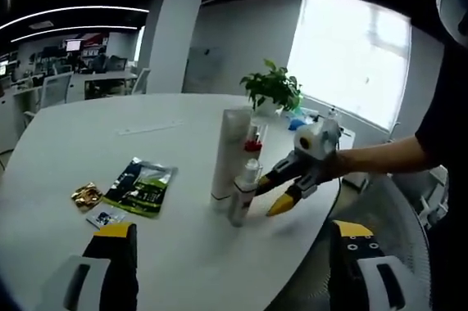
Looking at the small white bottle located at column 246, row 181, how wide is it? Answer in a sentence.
It measures about 3.3 centimetres.
